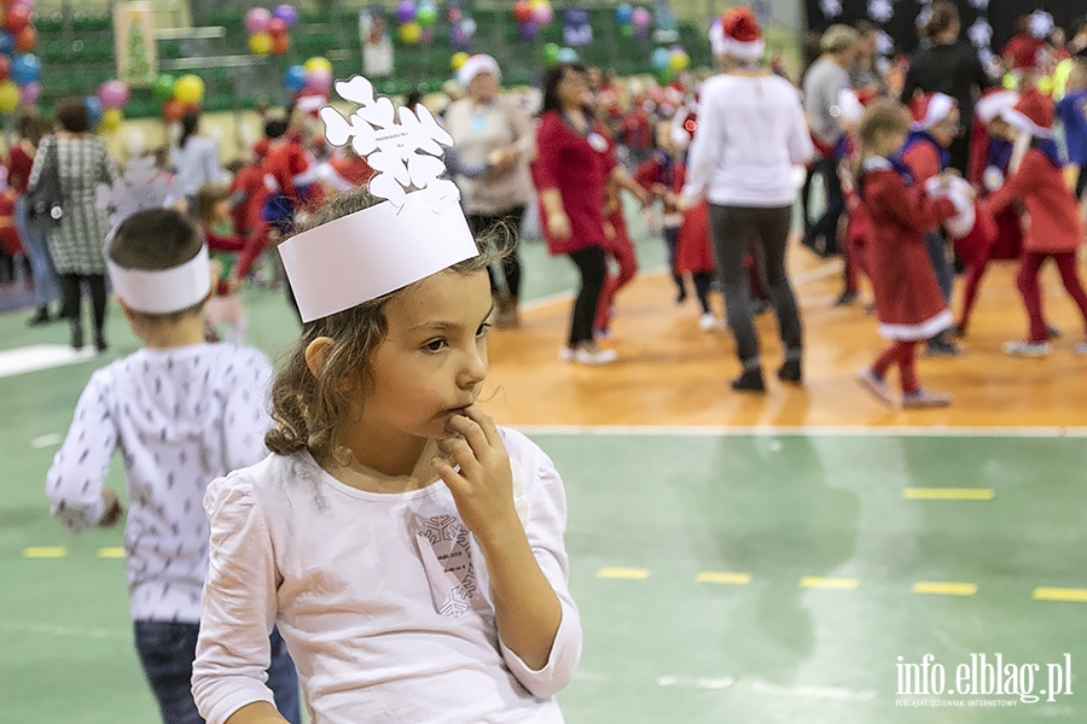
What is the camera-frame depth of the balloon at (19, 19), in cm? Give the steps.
Edges: (15, 0), (15, 34)
Physical size parallel to the image plane ≈ 32.4 cm
Size in the image = 34 - 0 = 34 px
Focal length ≈ 1320 px
Distance from the camera = focal length · physical size / size in the image = 1320 · 32.4 / 34 = 1257.9 cm
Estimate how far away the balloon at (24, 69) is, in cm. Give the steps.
Edges: (24, 52), (24, 85)
Physical size parallel to the image plane ≈ 30.8 cm
Size in the image = 85 - 52 = 33 px
Distance from the camera = focal length · physical size / size in the image = 1320 · 30.8 / 33 = 1232.0 cm
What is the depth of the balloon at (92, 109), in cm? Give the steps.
Edges: (89, 95), (97, 126)
Physical size parallel to the image plane ≈ 31.1 cm
Size in the image = √((97 - 89)² + (126 - 95)²) = 32 px
Distance from the camera = focal length · physical size / size in the image = 1320 · 31.1 / 32 = 1282.9 cm
